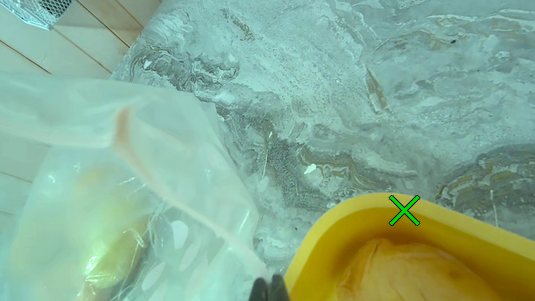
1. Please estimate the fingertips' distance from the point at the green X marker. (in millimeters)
roughly 89 mm
